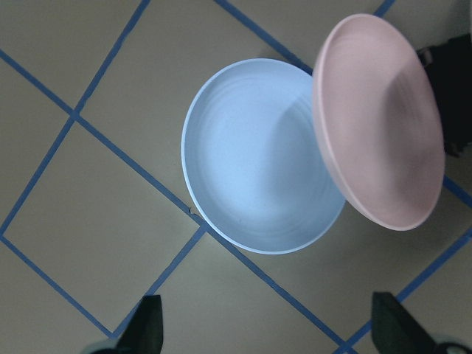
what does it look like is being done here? it looks like one plate is being stacked on or lifted off another.
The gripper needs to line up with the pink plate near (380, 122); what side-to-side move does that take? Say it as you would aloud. Right one hundred thirty-one millimetres
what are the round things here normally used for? they're normally used for serving or eating food.
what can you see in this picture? a pink plate, a pale blue plate, a surface with blue lines, and some black gripper parts
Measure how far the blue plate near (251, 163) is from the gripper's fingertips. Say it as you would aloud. Two hundred thirty-nine millimetres
